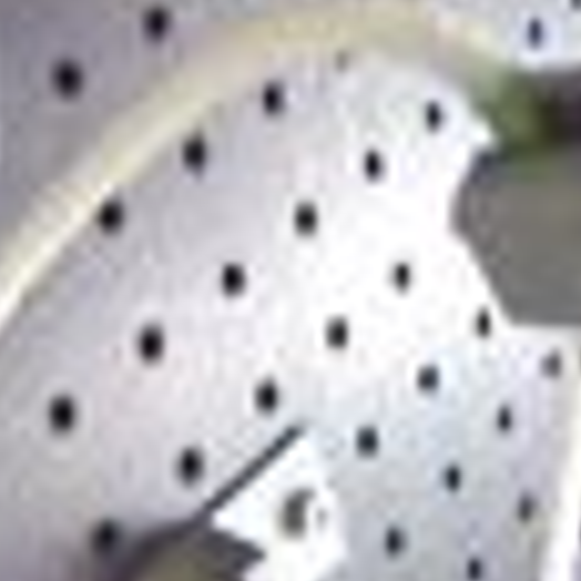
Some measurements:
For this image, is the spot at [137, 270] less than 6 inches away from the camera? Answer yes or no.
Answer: no
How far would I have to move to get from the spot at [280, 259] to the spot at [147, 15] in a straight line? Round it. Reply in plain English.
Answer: The spot at [147, 15] lies at a distance from the spot at [280, 259] of about 2 inches.
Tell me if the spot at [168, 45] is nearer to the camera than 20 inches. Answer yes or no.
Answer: yes
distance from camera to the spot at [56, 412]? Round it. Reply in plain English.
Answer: Seen from the camera, the spot at [56, 412] lies at a depth of 9 inches.
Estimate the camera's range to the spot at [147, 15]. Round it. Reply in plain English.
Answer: Seen from the camera, the spot at [147, 15] lies at a depth of 10 inches.
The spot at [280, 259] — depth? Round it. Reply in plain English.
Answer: The range from the camera to the spot at [280, 259] is 10 inches.
